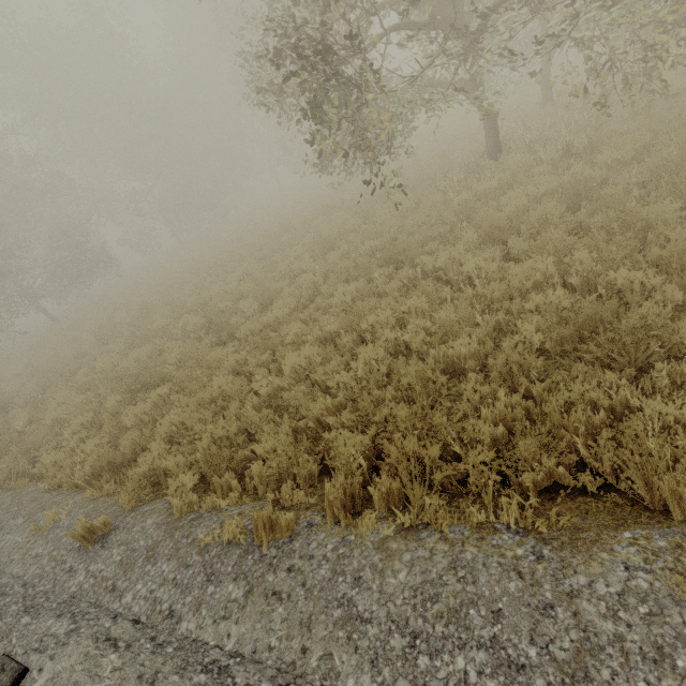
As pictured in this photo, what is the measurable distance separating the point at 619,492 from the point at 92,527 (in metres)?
5.80

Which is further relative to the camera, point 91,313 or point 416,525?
point 91,313

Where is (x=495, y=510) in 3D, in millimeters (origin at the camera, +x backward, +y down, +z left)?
(-3021, 1478, -1346)

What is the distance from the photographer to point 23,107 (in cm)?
2636

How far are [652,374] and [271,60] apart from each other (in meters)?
7.20

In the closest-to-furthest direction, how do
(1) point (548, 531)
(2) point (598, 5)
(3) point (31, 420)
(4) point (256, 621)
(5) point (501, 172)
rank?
(1) point (548, 531)
(4) point (256, 621)
(2) point (598, 5)
(5) point (501, 172)
(3) point (31, 420)

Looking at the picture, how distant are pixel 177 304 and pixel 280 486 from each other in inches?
448

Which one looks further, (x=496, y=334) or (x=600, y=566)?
(x=496, y=334)

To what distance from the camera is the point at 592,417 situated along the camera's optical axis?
3.11m

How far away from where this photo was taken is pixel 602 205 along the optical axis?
5.84 m

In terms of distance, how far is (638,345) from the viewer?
3486 millimetres

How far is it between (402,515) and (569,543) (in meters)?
1.32

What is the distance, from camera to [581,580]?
7.09ft

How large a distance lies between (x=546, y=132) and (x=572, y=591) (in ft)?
40.3

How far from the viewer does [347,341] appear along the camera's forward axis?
615 cm

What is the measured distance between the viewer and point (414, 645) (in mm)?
2211

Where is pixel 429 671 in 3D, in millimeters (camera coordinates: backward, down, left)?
(-2086, 1998, -525)

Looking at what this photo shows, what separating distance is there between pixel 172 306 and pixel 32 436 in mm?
8070

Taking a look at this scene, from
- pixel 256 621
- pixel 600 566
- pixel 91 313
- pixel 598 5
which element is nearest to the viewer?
pixel 600 566

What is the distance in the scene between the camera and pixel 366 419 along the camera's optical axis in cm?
442

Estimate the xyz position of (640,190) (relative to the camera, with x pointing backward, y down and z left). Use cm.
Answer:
(-605, -270, -525)

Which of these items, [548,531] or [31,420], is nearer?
[548,531]

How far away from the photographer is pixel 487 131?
1085cm
